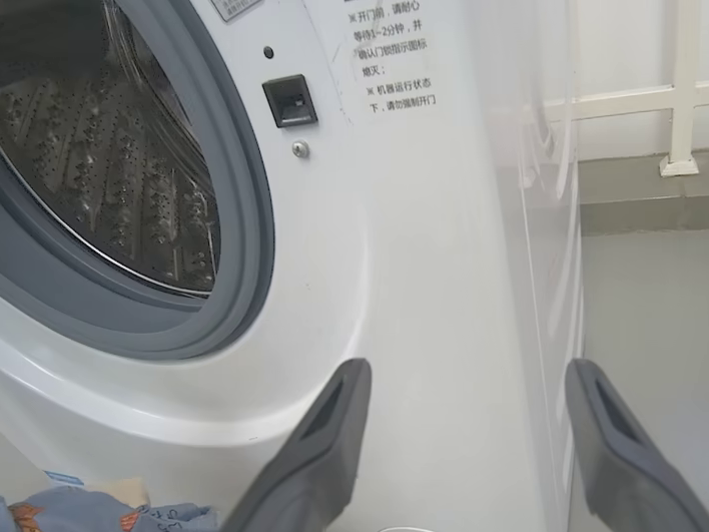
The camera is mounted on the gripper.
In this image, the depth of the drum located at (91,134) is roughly 574 mm.
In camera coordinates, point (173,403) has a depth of 425 mm.
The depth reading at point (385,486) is 341 mm.
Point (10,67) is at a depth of 477 mm.
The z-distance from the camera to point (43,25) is 533 mm.
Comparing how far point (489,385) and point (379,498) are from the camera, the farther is point (379,498).
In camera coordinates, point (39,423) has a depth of 512 mm.
